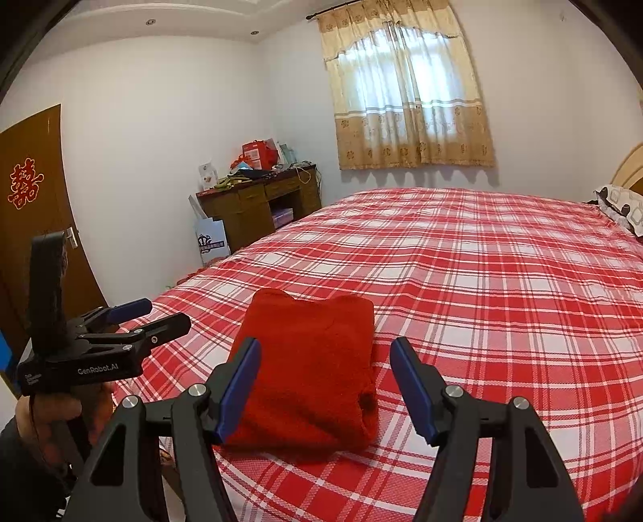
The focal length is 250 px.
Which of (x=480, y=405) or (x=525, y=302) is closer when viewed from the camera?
(x=480, y=405)

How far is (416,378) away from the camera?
90 mm

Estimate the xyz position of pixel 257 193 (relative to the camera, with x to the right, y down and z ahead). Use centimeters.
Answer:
(-55.4, -68.7, 192.6)

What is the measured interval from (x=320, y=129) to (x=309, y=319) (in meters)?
2.57

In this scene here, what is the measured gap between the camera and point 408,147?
1918 millimetres

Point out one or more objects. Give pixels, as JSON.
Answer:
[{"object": "brown door", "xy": [36, 224]}]

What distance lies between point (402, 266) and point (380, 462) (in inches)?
16.23

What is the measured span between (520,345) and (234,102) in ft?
9.63

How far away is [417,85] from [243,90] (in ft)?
6.05

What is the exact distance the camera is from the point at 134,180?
142.7 centimetres

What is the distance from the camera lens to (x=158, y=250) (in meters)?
1.74

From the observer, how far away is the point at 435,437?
0.06 meters

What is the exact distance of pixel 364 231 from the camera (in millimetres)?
778

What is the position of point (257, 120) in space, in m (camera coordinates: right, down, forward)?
(-0.764, -1.788, 2.353)

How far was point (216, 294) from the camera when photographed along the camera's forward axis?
0.55 m

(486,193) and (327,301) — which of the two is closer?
(327,301)

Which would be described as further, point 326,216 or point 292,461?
point 326,216

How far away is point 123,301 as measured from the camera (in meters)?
1.49
